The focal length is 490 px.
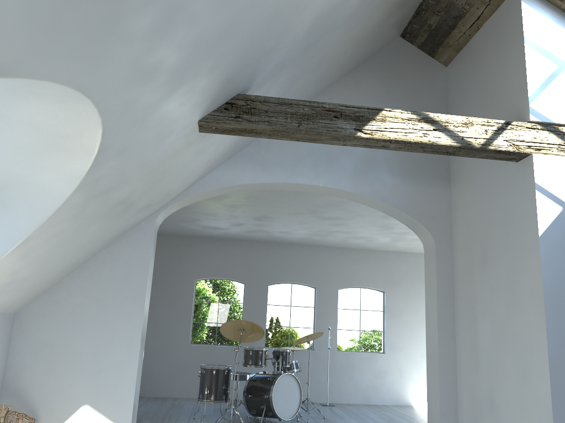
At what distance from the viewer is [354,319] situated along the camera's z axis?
31.5 ft

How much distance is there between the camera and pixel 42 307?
4.02 m

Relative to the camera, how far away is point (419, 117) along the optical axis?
344 cm

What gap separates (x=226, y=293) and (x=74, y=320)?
545 centimetres

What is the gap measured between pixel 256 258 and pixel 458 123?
649 cm

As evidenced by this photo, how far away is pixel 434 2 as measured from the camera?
442 cm

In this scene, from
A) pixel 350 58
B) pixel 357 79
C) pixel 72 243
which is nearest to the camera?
pixel 72 243

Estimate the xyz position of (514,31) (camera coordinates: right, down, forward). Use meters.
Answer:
(1.81, -1.41, 3.82)

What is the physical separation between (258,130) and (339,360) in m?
6.94

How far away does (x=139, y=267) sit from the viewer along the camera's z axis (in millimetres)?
4189

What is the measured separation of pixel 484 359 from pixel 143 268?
2892 millimetres

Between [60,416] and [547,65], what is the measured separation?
461 centimetres

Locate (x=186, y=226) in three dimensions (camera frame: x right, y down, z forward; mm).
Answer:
(-1652, 252, 8445)

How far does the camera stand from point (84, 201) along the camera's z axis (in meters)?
3.06

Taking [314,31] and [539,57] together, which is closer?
[314,31]

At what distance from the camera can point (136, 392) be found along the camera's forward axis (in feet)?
13.3

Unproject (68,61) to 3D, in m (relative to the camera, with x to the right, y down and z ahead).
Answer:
(-0.81, -0.57, 1.86)

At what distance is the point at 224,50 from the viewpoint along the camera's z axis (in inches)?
104

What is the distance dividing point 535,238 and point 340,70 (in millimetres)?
2279

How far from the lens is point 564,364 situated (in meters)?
3.14

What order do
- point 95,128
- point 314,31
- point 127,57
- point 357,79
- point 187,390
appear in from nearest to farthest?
point 127,57 → point 95,128 → point 314,31 → point 357,79 → point 187,390

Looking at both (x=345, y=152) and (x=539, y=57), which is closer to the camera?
(x=539, y=57)

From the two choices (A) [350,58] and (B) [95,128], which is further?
(A) [350,58]
